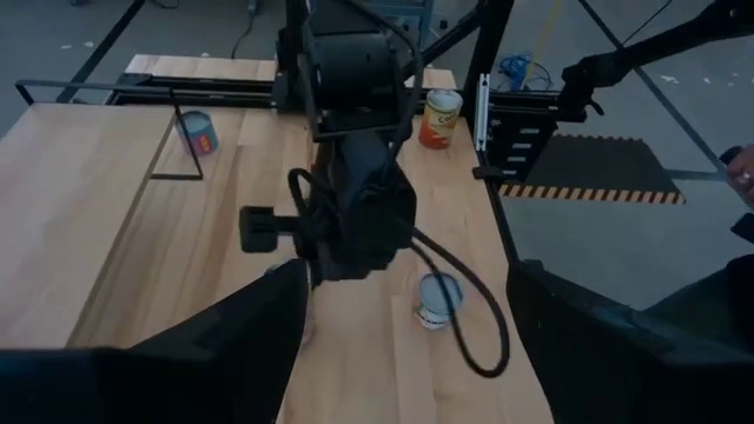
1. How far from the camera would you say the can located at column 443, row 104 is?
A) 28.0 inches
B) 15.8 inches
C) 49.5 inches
A
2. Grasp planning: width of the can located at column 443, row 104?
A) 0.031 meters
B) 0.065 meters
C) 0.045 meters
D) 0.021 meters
B
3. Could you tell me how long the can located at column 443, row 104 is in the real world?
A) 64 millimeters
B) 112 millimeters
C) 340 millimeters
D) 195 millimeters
B
